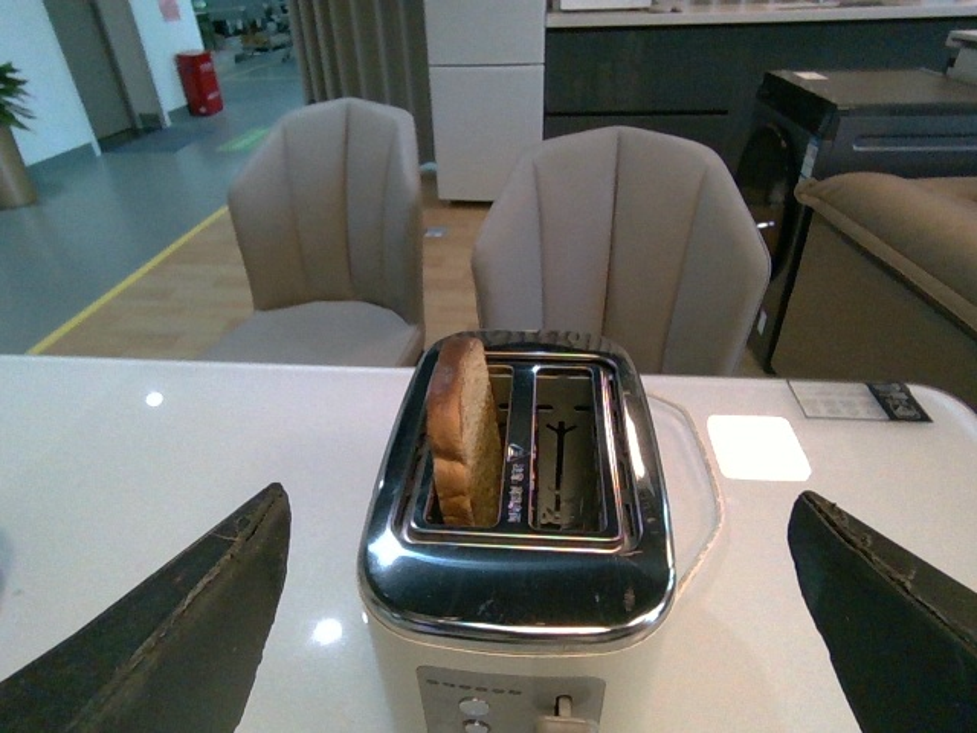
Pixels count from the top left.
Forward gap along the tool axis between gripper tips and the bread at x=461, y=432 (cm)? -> Roughly 18.7 centimeters.
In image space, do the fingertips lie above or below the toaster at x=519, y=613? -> Above.
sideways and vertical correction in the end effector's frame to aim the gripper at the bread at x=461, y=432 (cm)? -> Left: 2.3 centimeters, then down: 11.9 centimeters.
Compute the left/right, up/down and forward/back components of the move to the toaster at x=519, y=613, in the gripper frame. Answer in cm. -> Right: 0.5 centimeters, then down: 15.2 centimeters, then forward: 10.0 centimeters.
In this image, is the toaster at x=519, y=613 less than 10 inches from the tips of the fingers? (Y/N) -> Y.
